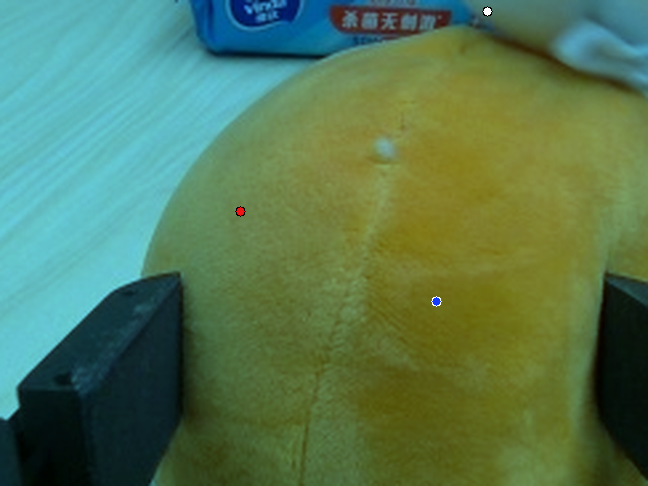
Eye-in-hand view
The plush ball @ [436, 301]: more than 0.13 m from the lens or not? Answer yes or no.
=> no
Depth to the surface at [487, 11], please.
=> around 0.100 m
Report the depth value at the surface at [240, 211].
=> around 0.087 m
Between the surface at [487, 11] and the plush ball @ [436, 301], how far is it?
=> around 0.055 m
